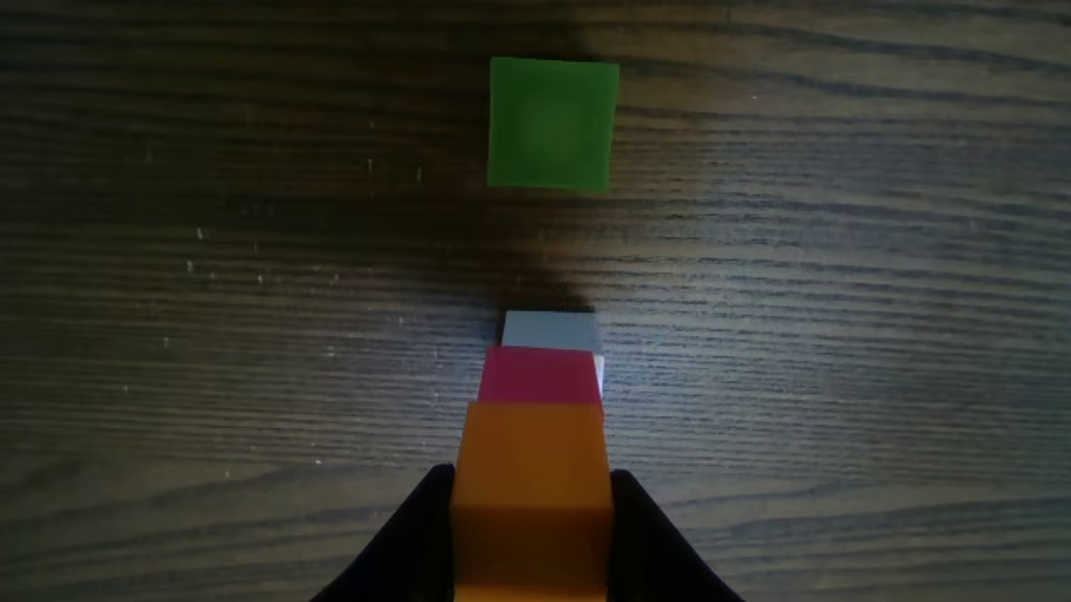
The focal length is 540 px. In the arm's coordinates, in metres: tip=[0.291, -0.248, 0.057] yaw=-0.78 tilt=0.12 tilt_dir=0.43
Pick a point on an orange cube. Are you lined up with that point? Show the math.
Orange cube: at (532, 499)
Where the gripper would land: (525, 502)
Offset right in the picture ≈ 0.001 m
Offset up in the picture ≈ 0.011 m
Picture right, in the arm's axes = (cos(yaw), sin(yaw)) = (cos(-0.78), sin(-0.78)) = (0.711, -0.703)
Picture up, in the arm's axes = (-sin(yaw), cos(yaw)) = (0.703, 0.711)
Move = offset right * picture right + offset up * picture up = 0.001 * (0.711, -0.703) + 0.011 * (0.703, 0.711) = (0.008, 0.007) m
Goal = tip + move = (0.291, -0.248) + (0.008, 0.007) = (0.299, -0.241) m
Distance to move = sqrt(0.008^2 + 0.007^2) = 0.011 m
Lined up (within 0.02 m)? 0.011 < 0.02, so yes
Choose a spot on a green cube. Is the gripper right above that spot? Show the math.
Green cube: at (553, 94)
Where the gripper would land: (525, 502)
Offset right in the picture ≈ 0.005 m
Offset up in the picture ≈ 0.069 m
Picture right, in the arm's axes = (cos(yaw), sin(yaw)) = (cos(-0.78), sin(-0.78)) = (0.711, -0.703)
Picture up, in the arm's axes = (-sin(yaw), cos(yaw)) = (0.703, 0.711)
Move = offset right * picture right + offset up * picture up = 0.005 * (0.711, -0.703) + 0.069 * (0.703, 0.711) = (0.052, 0.046) m
Goal = tip + move = (0.291, -0.248) + (0.052, 0.046) = (0.343, -0.202) m
Distance to move = sqrt(0.052^2 + 0.046^2) = 0.069 m
Lined up (within 0.02 m)? 0.069 >= 0.02, so no
